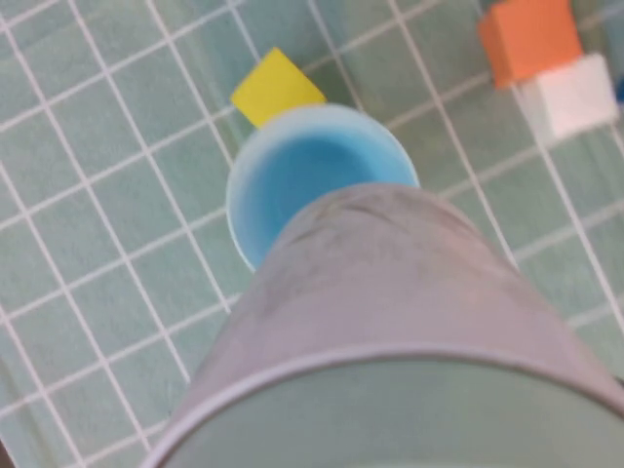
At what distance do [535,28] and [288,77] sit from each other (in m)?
0.130

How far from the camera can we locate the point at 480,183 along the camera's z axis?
349 mm

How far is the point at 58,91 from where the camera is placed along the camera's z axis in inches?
13.83

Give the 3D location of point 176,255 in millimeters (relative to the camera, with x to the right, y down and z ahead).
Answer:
(-77, 9, 355)

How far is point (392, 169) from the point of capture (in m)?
0.250

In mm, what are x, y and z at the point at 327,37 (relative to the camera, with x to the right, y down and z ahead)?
(13, -119, 343)

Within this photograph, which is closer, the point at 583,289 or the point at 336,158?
the point at 336,158

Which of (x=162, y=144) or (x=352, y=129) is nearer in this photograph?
(x=352, y=129)

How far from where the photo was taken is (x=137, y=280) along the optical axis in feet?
1.169

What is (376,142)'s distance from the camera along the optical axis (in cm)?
24.7

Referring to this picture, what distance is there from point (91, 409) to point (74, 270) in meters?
0.085

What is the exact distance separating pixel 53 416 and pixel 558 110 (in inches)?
13.53

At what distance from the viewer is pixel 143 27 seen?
348 mm

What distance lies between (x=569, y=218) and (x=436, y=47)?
0.420 feet

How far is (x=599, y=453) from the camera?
0.271ft

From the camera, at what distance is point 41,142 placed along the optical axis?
35.4cm

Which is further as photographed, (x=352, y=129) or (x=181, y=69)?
(x=181, y=69)
